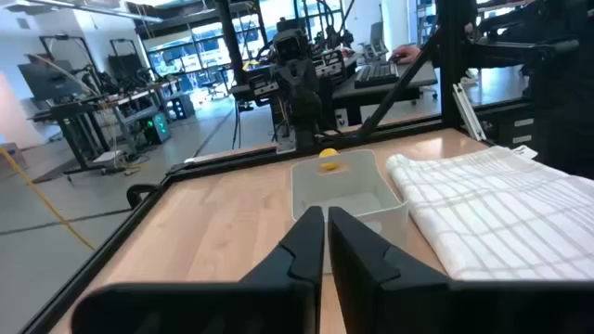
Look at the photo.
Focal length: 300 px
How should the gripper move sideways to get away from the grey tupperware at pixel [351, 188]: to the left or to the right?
Left
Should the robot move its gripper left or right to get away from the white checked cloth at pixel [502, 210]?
Left
